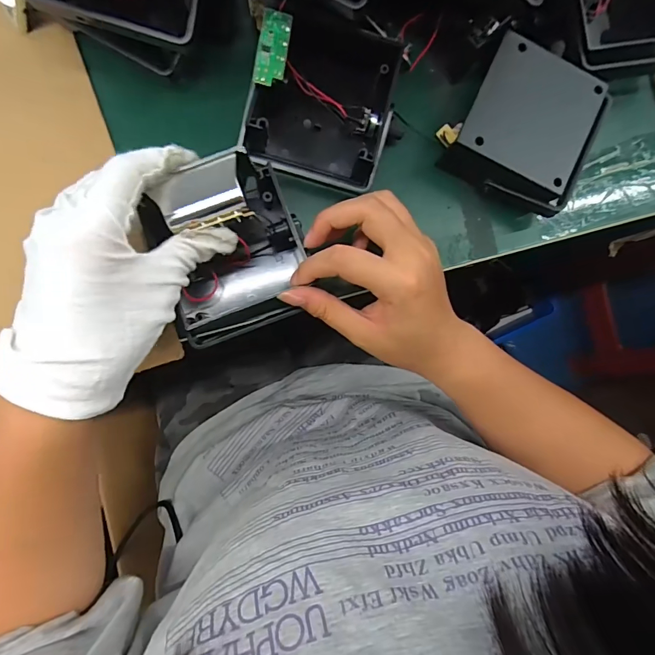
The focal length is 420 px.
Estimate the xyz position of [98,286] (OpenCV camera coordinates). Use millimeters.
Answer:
(-105, -19, 192)

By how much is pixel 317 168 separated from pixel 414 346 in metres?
0.146

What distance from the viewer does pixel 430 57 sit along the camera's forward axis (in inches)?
12.08

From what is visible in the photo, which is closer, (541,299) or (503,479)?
(503,479)

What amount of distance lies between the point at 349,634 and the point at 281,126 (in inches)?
11.98

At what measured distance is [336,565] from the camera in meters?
0.215

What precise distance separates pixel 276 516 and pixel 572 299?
99.8cm

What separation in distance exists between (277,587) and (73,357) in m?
0.151

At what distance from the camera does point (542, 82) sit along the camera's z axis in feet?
0.907

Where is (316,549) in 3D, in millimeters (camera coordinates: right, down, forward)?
(-6, 119, 223)

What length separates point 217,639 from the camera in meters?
0.197

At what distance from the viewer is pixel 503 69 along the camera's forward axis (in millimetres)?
271

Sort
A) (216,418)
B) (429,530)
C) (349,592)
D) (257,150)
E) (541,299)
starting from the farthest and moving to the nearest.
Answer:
(541,299), (216,418), (257,150), (429,530), (349,592)

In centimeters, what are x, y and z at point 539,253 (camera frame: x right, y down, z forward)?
(50.1, -17.4, 98.5)

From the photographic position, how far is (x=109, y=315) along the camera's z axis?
19.9 centimetres

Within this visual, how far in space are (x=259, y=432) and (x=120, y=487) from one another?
0.228 meters

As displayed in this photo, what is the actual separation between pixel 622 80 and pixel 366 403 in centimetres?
33.4

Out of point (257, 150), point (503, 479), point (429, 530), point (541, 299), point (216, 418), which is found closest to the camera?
point (429, 530)

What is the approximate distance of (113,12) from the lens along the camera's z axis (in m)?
0.246

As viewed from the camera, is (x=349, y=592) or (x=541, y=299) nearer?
(x=349, y=592)

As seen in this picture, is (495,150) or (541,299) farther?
(541,299)

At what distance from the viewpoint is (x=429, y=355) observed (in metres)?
0.271

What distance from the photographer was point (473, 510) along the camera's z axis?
0.230 m
